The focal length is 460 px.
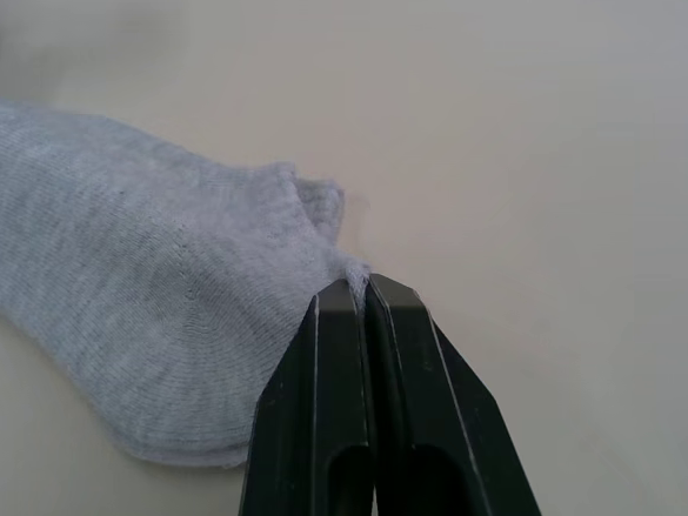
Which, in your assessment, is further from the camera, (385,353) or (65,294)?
(65,294)

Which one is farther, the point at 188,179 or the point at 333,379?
the point at 188,179

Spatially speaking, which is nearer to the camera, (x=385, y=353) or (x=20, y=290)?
(x=385, y=353)

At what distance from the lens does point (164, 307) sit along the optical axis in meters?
0.11

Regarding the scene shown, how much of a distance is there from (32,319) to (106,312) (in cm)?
2.3

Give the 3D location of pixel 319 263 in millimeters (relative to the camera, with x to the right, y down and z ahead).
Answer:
(-6, 1, 107)

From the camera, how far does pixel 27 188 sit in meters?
0.12

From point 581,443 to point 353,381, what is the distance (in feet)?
0.21

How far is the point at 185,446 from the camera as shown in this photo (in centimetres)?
9.5

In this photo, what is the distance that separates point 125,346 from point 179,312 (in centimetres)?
1.5

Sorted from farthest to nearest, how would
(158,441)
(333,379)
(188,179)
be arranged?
1. (188,179)
2. (158,441)
3. (333,379)

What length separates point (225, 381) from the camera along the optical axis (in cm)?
9.9

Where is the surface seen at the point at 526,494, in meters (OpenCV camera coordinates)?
(0.021, 0.028, 0.055)

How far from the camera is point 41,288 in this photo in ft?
0.39

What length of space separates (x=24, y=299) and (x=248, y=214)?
0.06 m

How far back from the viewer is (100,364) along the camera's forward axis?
0.10 meters

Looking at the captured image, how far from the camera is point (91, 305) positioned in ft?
0.37

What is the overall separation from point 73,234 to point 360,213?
7.7cm

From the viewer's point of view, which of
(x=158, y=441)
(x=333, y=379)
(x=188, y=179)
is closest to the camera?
(x=333, y=379)

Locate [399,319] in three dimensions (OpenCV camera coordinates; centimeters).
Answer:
(0.9, 1.0, 7.3)

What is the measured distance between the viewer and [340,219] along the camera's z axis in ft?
0.43

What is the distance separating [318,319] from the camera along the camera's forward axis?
0.239 feet

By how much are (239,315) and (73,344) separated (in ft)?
0.14
